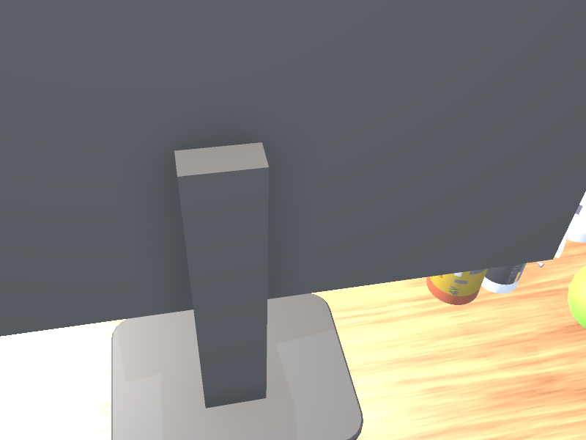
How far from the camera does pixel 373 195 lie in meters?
0.453

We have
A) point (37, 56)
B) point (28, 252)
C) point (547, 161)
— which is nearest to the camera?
point (37, 56)

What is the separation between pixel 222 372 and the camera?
1.721 feet

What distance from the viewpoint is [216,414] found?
1.819ft

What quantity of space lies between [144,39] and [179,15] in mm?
23

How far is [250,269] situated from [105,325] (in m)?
0.257

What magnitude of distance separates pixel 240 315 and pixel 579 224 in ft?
1.475

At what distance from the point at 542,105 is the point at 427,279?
295 millimetres

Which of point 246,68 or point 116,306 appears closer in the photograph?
point 246,68

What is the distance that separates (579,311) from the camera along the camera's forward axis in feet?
2.038

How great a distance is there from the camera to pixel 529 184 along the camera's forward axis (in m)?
0.479

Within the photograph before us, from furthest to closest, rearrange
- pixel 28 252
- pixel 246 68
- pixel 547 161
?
pixel 547 161 > pixel 28 252 > pixel 246 68

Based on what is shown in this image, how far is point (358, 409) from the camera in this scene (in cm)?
56.3

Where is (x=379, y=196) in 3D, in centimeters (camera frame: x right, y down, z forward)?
(6.3, -1.7, 45.5)

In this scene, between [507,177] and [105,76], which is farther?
[507,177]

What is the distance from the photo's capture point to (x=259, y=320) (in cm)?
48.4

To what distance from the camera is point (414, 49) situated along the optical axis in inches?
14.72

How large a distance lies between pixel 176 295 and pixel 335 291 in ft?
0.762

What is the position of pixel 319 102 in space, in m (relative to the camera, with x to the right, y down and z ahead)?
(0.016, -0.073, 0.386)

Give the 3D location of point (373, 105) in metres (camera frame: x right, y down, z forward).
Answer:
(0.051, -0.073, 0.396)

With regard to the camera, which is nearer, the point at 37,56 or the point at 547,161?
the point at 37,56

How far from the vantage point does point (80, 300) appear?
46.7cm

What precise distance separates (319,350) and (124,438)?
0.632 ft
